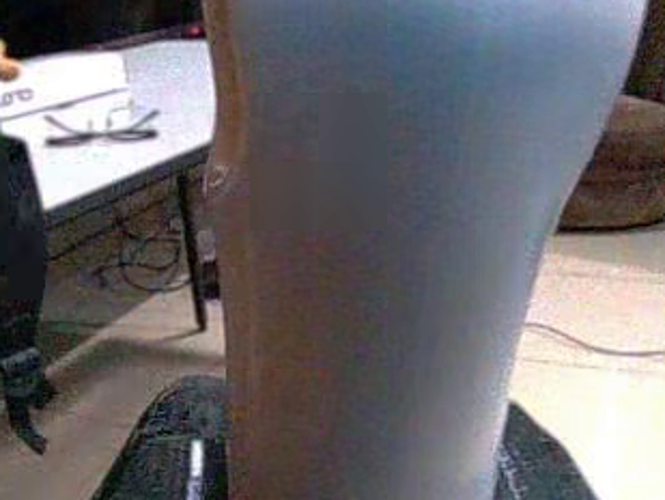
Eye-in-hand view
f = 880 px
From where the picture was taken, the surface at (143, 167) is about 800 millimeters away.
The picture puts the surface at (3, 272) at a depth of 532 millimeters.
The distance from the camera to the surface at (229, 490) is 67 millimeters.
